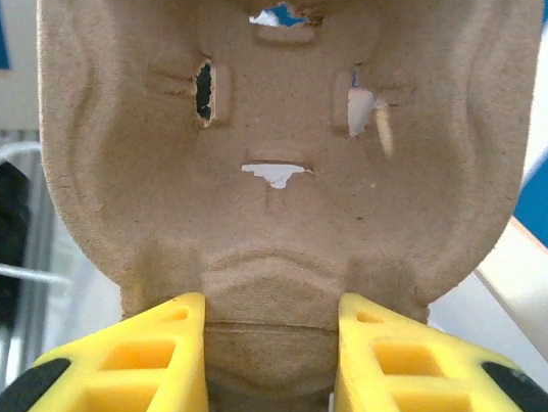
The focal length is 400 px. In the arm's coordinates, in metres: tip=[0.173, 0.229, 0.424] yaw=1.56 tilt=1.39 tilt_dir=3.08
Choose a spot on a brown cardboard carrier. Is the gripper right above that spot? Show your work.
Brown cardboard carrier: at (432, 11)
Going straight down, the gripper lands at: (274, 316)
Gap right in the picture ≈ 0.021 m
Gap up in the picture ≈ 0.040 m
Picture right, in the arm's axes = (cos(yaw), sin(yaw)) = (cos(1.56), sin(1.56)) = (0.011, 1.000)
Picture up, in the arm's axes = (-sin(yaw), cos(yaw)) = (-1.000, 0.011)
Move = gap right * picture right + gap up * picture up = 0.021 * (0.011, 1.000) + 0.040 * (-1.000, 0.011) = (-0.040, 0.021) m
New position = tip + move = (0.173, 0.229) + (-0.040, 0.021) = (0.133, 0.250) m
Distance to move = sqrt((-0.040)^2 + 0.021^2) = 0.045 m
Lined up (within 0.02 m)? 0.045 >= 0.02, so no
